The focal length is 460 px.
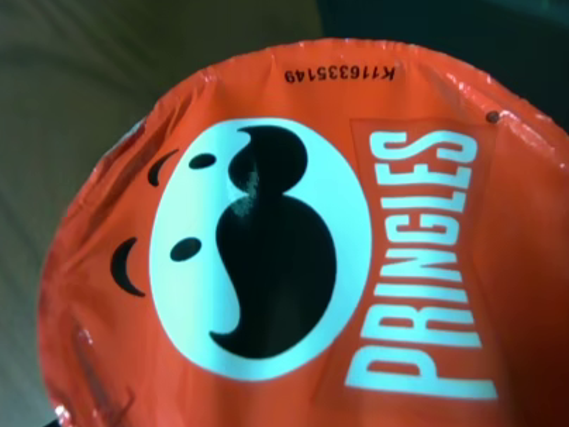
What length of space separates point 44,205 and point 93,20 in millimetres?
105

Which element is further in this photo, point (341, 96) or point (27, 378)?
point (27, 378)

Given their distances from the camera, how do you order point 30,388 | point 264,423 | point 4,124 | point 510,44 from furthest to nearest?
point 4,124 > point 30,388 > point 510,44 > point 264,423

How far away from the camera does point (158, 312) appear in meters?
0.063

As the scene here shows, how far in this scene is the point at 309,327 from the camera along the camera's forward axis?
0.056 metres

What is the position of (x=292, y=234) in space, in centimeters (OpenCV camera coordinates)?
(0.1, 0.3, 6.1)

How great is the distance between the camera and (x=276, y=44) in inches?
8.37

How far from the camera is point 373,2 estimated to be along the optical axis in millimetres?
125

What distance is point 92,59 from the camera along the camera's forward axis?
0.230 m

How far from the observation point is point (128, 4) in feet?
0.796

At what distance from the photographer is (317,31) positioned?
0.211 metres

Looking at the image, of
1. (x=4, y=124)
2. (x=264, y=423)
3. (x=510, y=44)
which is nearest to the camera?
(x=264, y=423)

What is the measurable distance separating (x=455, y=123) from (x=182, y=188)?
0.040m

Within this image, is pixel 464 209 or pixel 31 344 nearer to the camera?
pixel 464 209

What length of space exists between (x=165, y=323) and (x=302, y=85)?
0.039m

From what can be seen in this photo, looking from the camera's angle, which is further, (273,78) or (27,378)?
(27,378)

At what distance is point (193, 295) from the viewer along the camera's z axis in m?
0.062

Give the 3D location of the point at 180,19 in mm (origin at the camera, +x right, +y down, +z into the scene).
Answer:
(-51, -97, 231)

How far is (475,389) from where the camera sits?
51mm

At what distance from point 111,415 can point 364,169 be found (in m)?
0.047

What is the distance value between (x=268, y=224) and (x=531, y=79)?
0.295 feet

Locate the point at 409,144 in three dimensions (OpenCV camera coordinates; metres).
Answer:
(0.018, -0.010, 0.062)
